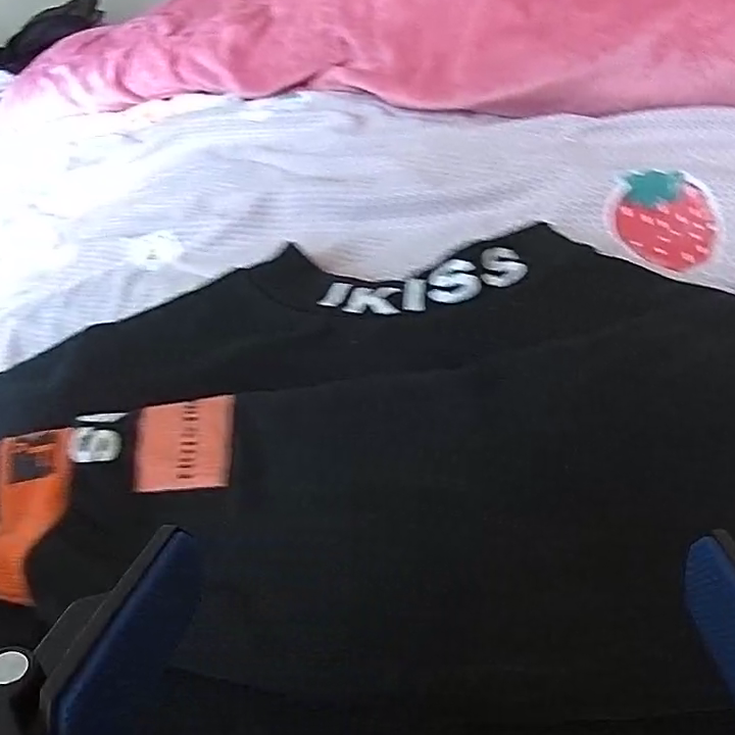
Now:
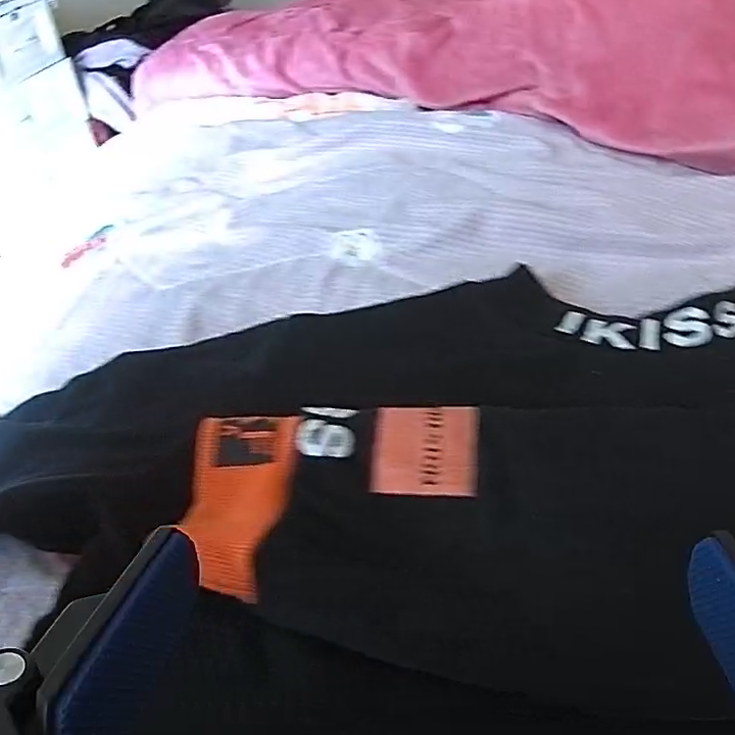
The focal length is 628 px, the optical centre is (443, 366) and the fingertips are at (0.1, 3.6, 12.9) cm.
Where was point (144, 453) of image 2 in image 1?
out of view
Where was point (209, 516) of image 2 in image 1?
[5, 531]
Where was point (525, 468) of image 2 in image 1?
[279, 450]
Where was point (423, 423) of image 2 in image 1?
[181, 417]
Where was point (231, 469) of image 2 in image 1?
[22, 484]
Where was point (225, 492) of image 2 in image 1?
[17, 508]
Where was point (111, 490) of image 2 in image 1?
out of view
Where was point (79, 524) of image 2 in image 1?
out of view
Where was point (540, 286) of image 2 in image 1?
[310, 262]
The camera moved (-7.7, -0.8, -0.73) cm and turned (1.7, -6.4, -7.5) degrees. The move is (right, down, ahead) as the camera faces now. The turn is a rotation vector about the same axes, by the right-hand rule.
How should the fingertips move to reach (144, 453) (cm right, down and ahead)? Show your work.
Same point in image 1: out of view, so can't triangulate
Depth ~ 27.6 cm
Right of the camera ~ -14.4 cm
Down from the camera ~ 4.2 cm
Offset = (right, down, depth) - fingertips = (-14.4, 4.2, 27.6) - (0.1, 3.6, 12.9) = (-14.5, 0.6, 14.7) cm
Between the fingers? no
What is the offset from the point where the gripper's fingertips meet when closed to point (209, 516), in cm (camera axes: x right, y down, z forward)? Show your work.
Same point in image 1: (5, 531)
Lens distortion: too large to triangulate
Depth ~ 24.8 cm
Right of the camera ~ -9.9 cm
Down from the camera ~ 6.3 cm
Offset = (right, down, depth) - fingertips = (-9.9, 6.3, 24.8) - (0.1, 3.6, 12.9) = (-10.0, 2.7, 11.9) cm
Between the fingers? no
